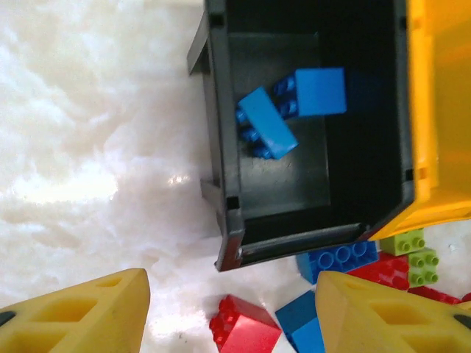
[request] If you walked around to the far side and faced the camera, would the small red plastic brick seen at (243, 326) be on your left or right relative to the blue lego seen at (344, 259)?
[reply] right
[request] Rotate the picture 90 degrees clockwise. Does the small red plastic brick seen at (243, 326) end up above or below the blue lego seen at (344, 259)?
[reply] above
